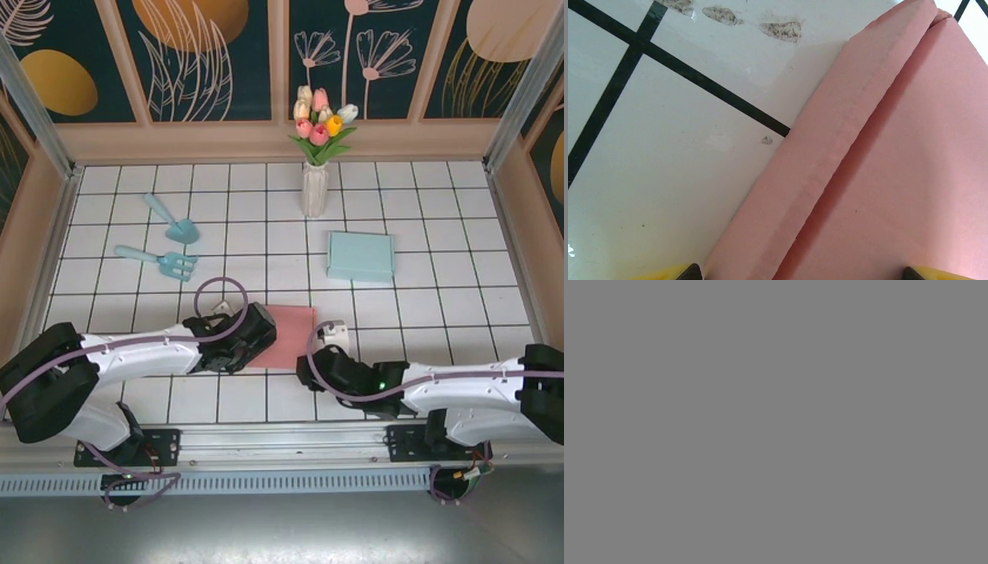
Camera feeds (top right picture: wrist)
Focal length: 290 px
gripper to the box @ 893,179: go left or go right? right
